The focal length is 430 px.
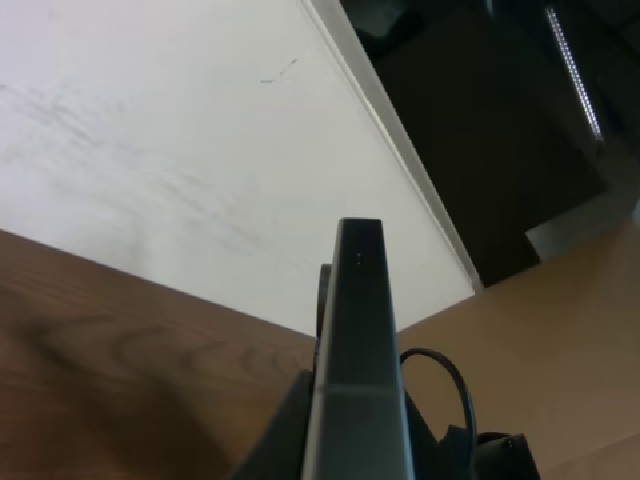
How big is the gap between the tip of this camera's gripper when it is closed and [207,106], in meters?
0.35

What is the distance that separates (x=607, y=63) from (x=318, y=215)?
45.8 cm

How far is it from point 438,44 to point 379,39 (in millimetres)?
76

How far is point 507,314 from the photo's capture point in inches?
40.73

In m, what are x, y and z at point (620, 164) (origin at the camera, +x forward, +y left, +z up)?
(0.829, -0.608, 0.152)

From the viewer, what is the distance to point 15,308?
16.15 inches

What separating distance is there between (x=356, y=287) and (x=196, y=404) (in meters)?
0.53

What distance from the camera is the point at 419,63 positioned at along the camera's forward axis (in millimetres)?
478

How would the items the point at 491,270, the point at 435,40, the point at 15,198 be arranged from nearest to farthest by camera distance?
the point at 15,198
the point at 435,40
the point at 491,270

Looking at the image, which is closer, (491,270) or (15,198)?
(15,198)

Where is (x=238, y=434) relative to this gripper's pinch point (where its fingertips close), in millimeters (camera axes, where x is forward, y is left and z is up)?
(500, 116, -230)

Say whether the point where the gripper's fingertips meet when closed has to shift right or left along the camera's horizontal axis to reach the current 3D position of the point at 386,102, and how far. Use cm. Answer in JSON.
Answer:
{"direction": "right", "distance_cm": 7.0}

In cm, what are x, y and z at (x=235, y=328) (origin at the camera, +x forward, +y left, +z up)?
(72.0, 13.7, -14.5)

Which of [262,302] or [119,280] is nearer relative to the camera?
[119,280]

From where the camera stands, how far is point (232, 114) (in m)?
0.41

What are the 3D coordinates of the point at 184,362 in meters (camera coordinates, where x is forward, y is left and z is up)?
(0.574, 0.174, -0.158)

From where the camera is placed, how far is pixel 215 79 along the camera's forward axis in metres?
0.37

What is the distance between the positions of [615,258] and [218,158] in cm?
95.5

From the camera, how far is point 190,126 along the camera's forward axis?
0.40 meters

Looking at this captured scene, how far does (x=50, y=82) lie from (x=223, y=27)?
0.13m

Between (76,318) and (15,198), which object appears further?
(76,318)

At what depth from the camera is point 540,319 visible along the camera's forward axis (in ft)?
3.24

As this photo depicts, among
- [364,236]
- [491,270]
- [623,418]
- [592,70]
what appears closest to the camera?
[364,236]

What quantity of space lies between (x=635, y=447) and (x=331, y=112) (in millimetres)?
892

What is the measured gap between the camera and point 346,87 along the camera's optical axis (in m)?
0.42

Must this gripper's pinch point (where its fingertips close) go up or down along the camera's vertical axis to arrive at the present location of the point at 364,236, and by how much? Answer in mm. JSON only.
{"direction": "up", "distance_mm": 35}

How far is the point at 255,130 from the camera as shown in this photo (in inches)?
16.84
